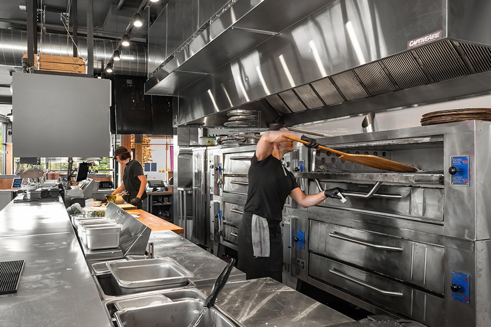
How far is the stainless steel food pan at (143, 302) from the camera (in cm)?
140.8
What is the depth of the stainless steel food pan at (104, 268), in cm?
191.1
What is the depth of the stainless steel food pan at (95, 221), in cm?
284.8
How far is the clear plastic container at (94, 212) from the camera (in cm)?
314.8
